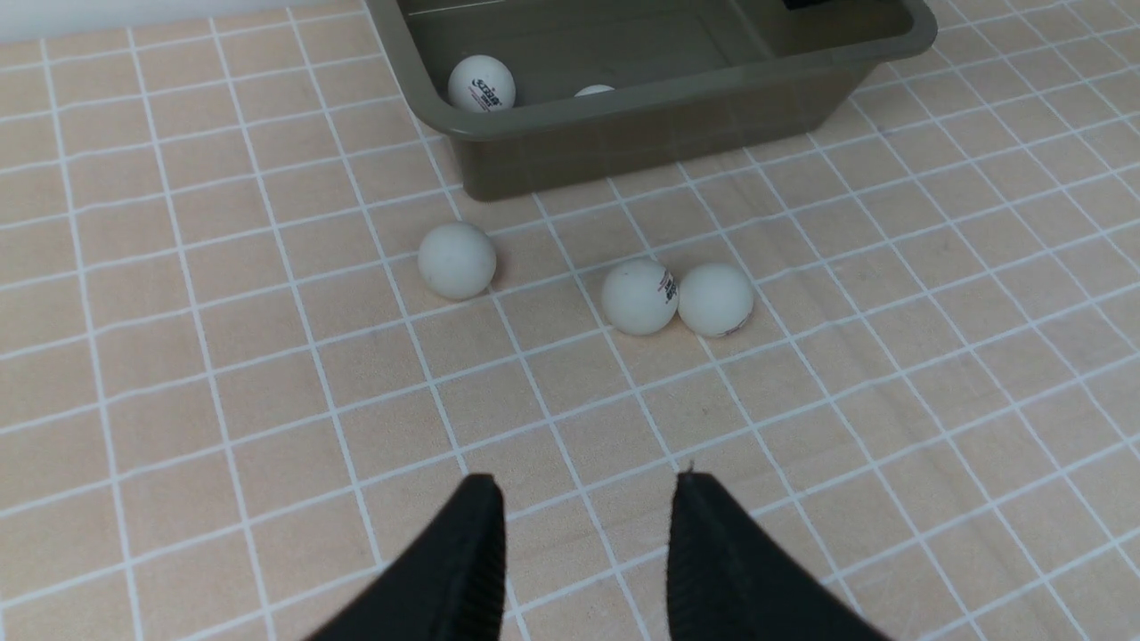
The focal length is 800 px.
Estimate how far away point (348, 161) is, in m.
0.467
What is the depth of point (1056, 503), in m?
0.410
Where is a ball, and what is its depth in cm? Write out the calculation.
Location: (639, 288)
Edge pixels: (639, 258), (639, 335)
Apparent size = 335 - 258 = 77 px
True size: about 3.9 cm
Distance from the camera = focal length * true size / apparent size = 800 * 3.9 / 77 = 40.5 cm
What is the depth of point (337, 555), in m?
0.349
